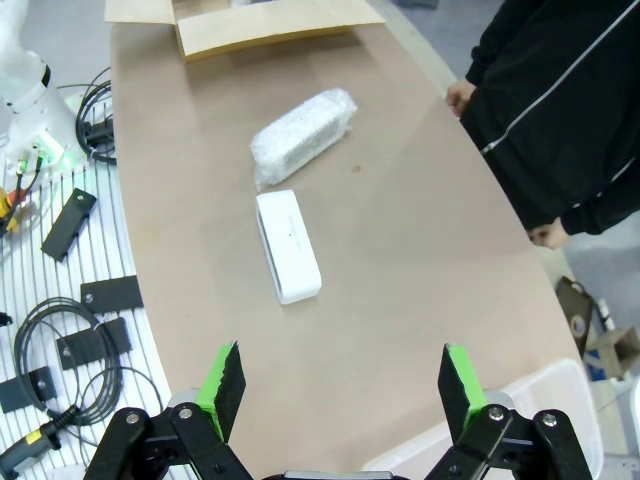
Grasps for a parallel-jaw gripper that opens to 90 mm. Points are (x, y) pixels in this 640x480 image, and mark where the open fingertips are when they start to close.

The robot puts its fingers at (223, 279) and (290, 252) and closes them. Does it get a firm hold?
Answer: No

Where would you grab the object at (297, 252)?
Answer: [[261, 254], [312, 241]]

